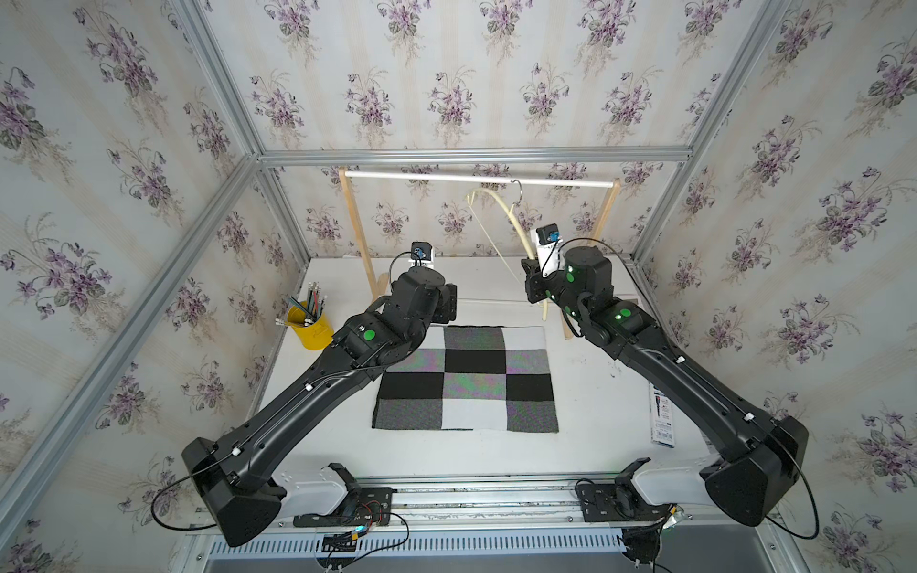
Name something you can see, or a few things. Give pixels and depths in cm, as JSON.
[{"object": "coloured pencils bunch", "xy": [312, 313], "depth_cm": 96.2}]
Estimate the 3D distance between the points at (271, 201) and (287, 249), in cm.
17.8
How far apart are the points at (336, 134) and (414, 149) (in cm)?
21.3
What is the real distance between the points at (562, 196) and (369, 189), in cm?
60.5
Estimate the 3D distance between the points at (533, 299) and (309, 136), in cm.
76.1
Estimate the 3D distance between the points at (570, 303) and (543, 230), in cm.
13.4
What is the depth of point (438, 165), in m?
1.030
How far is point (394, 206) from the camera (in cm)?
113.2
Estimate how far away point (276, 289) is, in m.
1.106
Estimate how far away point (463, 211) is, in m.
1.149
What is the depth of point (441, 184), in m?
1.071
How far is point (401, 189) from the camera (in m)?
1.080
